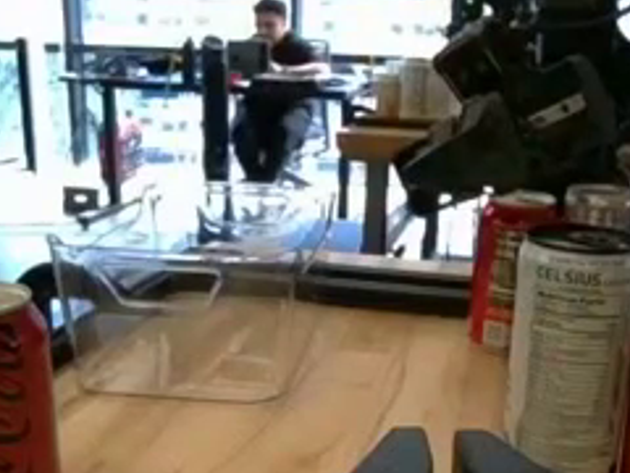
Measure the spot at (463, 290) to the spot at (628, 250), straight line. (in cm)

About 28.7 cm

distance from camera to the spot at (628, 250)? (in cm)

About 37.5 cm

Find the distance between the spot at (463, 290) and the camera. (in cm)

About 65.9 cm

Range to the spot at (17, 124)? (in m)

About 4.076 m

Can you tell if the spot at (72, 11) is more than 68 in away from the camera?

Yes

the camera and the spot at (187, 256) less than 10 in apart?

No

